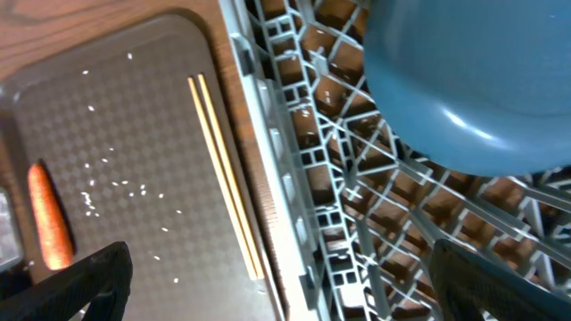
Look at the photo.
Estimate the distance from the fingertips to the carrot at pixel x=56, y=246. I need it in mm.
393
